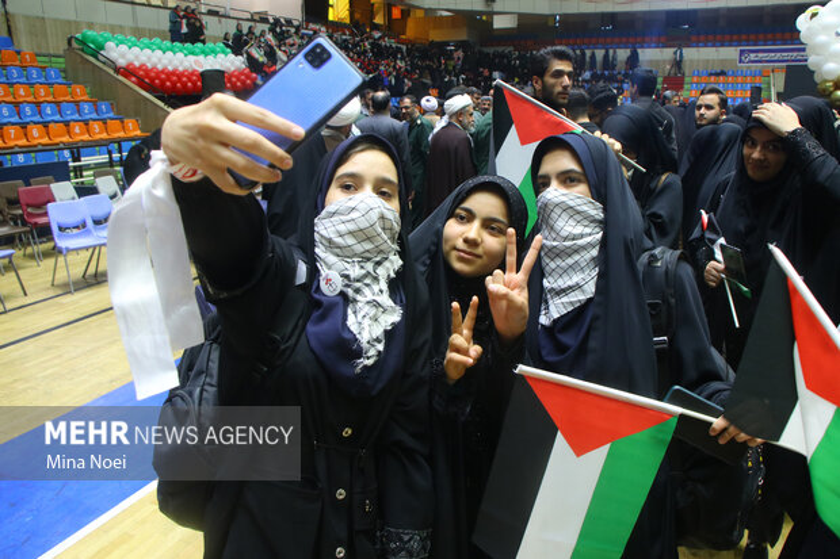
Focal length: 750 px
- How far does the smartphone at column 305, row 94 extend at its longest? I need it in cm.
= 15.5
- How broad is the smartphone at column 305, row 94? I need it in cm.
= 6.5
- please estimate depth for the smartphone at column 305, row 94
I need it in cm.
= 70.0
